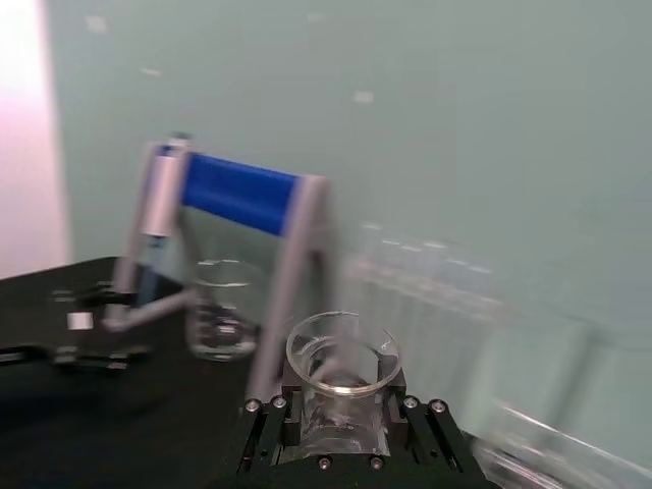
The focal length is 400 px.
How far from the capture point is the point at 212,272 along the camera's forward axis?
0.58m

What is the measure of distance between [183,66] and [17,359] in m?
0.48

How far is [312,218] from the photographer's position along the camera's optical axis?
41.9 cm

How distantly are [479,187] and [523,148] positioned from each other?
0.05m

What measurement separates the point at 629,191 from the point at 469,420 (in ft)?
0.96

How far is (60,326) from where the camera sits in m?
0.37

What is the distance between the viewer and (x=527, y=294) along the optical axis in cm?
40.0

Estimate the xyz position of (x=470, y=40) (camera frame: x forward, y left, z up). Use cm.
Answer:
(38.2, -14.1, 19.6)

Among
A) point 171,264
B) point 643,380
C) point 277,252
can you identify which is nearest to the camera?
point 643,380

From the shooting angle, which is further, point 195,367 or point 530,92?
point 195,367

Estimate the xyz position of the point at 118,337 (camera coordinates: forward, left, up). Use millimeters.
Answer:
(566, 291, -132)

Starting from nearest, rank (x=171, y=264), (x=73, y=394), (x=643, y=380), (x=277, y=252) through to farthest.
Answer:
(x=643, y=380), (x=73, y=394), (x=277, y=252), (x=171, y=264)

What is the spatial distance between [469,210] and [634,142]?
14.6 cm

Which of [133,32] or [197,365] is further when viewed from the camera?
[133,32]

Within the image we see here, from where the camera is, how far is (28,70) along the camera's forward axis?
2.771ft

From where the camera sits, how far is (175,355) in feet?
1.79

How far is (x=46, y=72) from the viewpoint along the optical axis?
87.1 centimetres

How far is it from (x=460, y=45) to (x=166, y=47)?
47.9cm

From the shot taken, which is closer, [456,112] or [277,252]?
[456,112]

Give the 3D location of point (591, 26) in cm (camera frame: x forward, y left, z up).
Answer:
(32.7, -22.0, 17.9)

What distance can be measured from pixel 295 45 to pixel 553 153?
32.6 cm

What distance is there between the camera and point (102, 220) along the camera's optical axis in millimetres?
886

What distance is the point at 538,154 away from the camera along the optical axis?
1.207 ft
